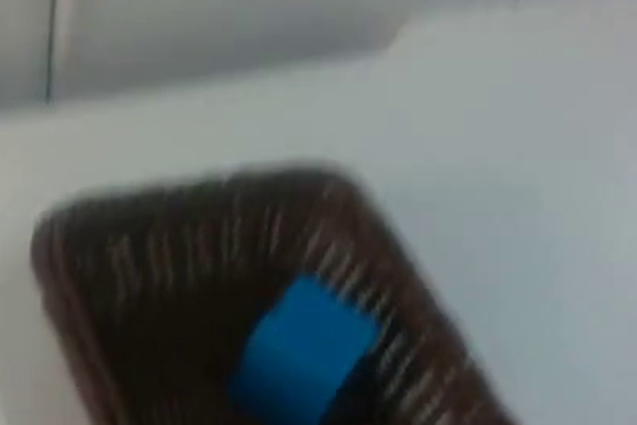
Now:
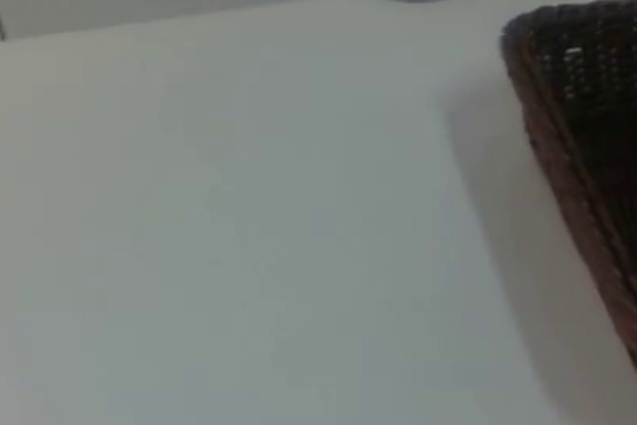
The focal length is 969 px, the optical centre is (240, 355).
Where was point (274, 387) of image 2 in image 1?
out of view
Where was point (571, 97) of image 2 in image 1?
[121, 295]
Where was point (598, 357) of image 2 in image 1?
out of view
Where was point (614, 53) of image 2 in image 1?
[164, 245]
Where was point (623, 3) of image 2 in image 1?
[170, 191]
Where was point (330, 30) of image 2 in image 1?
out of view
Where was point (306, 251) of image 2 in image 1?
out of view
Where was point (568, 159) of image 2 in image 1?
out of view
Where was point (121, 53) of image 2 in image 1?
out of view
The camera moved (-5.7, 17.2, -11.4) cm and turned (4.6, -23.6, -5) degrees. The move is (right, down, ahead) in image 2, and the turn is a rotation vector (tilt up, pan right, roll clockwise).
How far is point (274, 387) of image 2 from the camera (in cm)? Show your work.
In image 1: out of view, so can't triangulate
Estimated depth ≈ 50.5 cm
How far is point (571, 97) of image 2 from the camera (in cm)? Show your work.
In image 1: (121, 295)
Lens distortion: small
Corrected for the turn = (121, 295) rotated by (-4.6, 23.6, 5) degrees = (531, 381)
Parallax in y = 381 - 97 = 284 px
Pixels from centre = 381 - 355 = 26 px
Depth = (focal length * move down - pixels from centre * move ahead) / parallax = (969 * 17.2 - 26 * (-11.4)) / 284 = (16666.8 - (-296.4)) / 284 = 16963.2 / 284 = 59.7 cm
